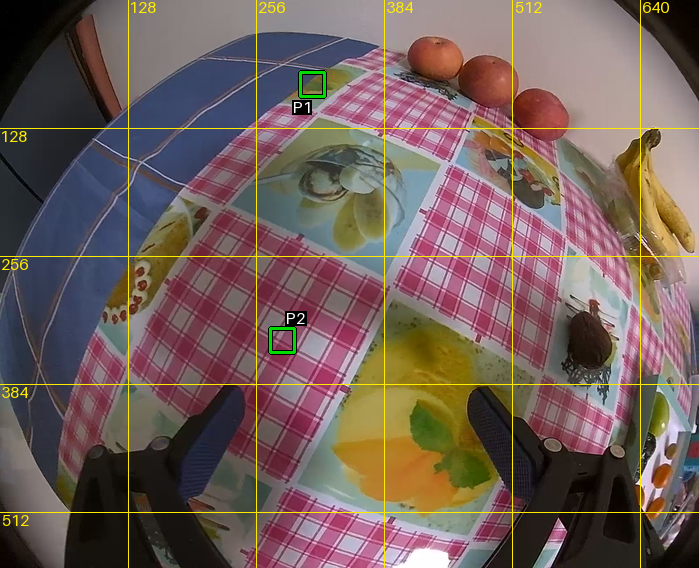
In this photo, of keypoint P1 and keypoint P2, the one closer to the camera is keypoint P2.
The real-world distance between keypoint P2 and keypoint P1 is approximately 26.3 centimetres.
